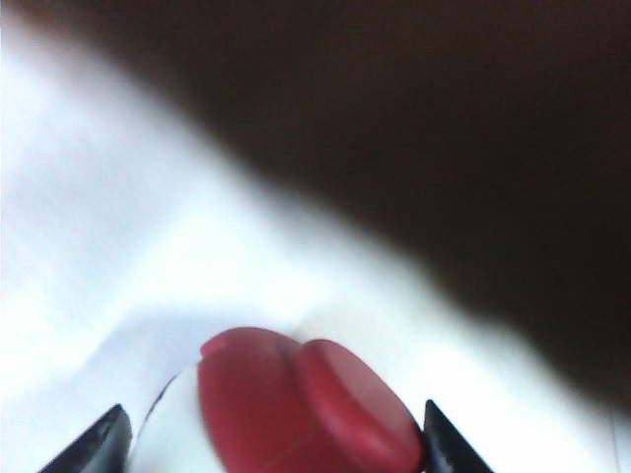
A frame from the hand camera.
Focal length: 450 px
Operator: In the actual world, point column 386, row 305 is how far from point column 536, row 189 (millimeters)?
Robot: 65 millimeters.
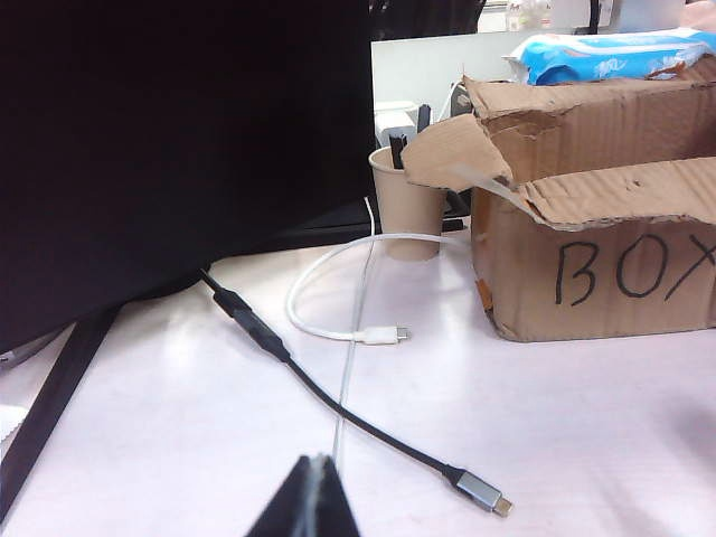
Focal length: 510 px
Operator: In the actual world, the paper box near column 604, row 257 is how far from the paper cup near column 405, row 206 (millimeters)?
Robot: 174 millimeters.
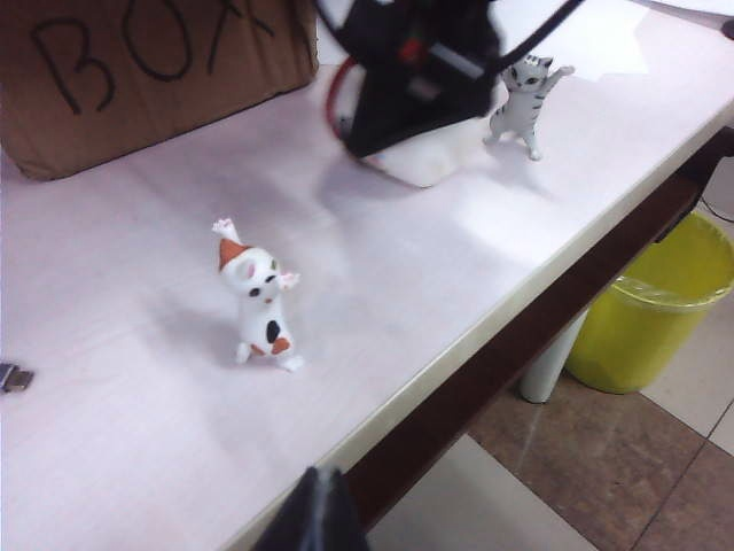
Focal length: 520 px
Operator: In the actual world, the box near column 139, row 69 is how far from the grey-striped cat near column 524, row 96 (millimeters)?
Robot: 206 millimeters.
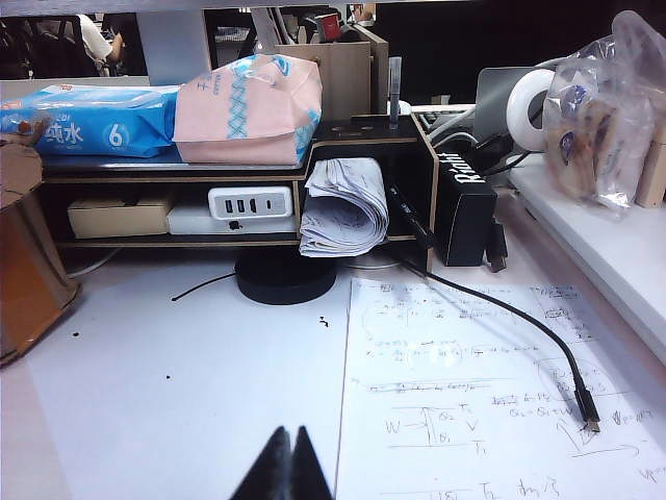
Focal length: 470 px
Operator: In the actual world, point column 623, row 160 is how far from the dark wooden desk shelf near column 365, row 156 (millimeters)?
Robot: 246 millimeters.
